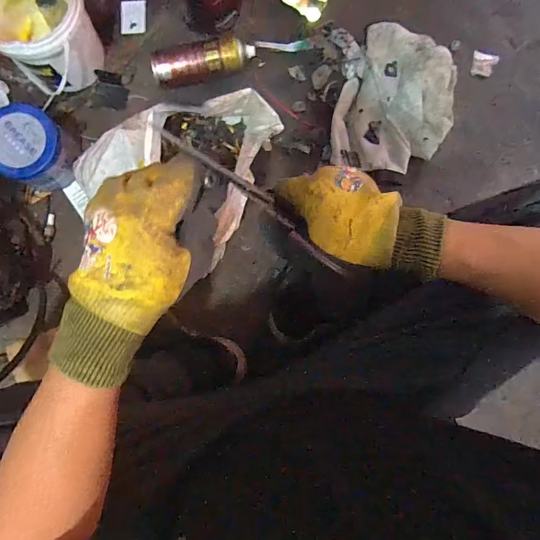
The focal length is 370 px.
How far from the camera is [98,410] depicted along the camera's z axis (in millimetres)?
278

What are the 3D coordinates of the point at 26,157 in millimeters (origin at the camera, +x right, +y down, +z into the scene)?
(-403, -187, 610)

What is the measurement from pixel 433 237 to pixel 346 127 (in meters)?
0.48

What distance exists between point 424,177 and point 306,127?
0.27m

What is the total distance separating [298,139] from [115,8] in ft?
1.42

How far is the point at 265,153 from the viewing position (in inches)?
27.54

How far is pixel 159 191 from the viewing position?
233mm

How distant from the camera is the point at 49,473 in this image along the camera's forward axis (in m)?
0.26

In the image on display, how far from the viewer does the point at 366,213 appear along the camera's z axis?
0.29m

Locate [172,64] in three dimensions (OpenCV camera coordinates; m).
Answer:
(-0.173, -0.365, 0.653)

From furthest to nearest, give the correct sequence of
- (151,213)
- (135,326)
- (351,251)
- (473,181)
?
1. (473,181)
2. (351,251)
3. (135,326)
4. (151,213)

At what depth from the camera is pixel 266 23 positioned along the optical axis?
708 millimetres

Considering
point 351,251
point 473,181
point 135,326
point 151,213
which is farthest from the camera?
point 473,181

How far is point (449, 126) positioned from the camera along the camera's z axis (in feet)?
2.39

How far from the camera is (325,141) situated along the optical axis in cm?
72.0

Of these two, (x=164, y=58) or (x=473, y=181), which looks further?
(x=473, y=181)

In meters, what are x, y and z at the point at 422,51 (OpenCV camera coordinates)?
(0.255, -0.365, 0.610)

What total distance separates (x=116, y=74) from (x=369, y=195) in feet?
2.09

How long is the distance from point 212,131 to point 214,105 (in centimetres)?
8.4

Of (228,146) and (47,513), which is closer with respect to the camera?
(47,513)

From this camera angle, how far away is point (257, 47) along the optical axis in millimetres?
705

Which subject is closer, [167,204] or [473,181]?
[167,204]

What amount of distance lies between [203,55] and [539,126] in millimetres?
700
